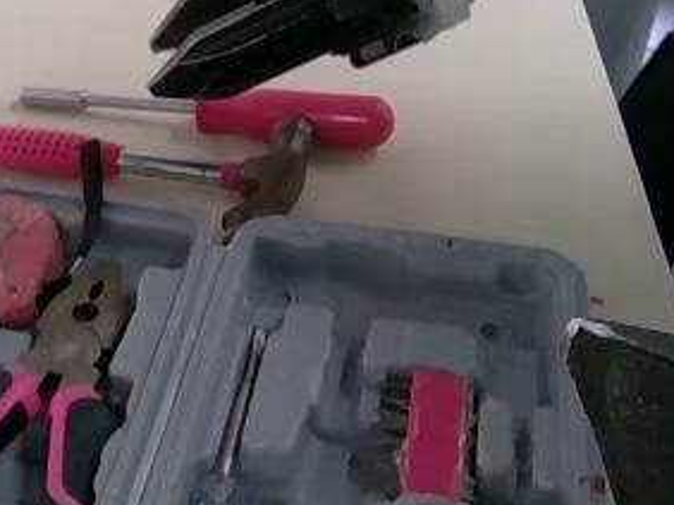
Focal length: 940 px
In this photo, does the surface at (385, 37) lie less than 20 centimetres from the point the shot was taken from?
A) Yes B) No
Answer:
B
In this photo, does the surface at (376, 20) lie less than 20 centimetres from the point the shot was taken from?
A) Yes B) No
Answer:
B
In this photo, does the surface at (421, 319) lie less than 20 centimetres from the point the shot was taken from?
A) Yes B) No
Answer:
B
In this photo, does the surface at (541, 252) lie less than 50 centimetres from the point the shot was taken from?
A) No B) Yes
Answer:
B
In this photo, does the surface at (13, 369) lie less than 50 centimetres from the point the shot was taken from?
A) No B) Yes
Answer:
B
In this photo, does the surface at (529, 166) lie less than 20 centimetres from the point the shot was taken from?
A) No B) Yes
Answer:
A
Please compute the straight-line distance between the surface at (376, 20) and the surface at (182, 343).
A) 28.0 centimetres B) 13.2 centimetres
Answer:
B
